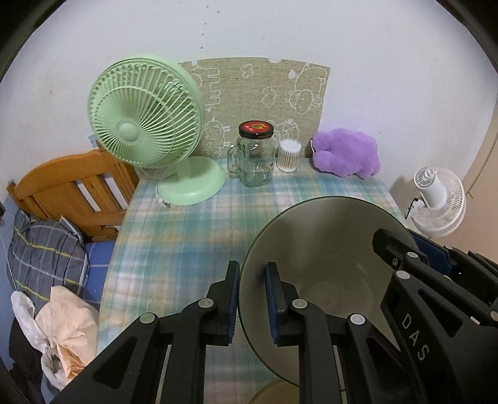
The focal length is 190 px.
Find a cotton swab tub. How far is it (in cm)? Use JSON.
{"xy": [289, 155], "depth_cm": 44.4}
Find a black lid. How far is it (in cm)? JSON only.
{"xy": [256, 130], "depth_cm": 34.8}
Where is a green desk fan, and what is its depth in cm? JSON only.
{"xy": [146, 124], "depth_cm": 21.5}
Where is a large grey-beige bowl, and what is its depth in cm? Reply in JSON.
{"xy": [327, 249], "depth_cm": 13.9}
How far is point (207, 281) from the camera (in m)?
0.301
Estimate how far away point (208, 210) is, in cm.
39.8
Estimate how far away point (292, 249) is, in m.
0.129
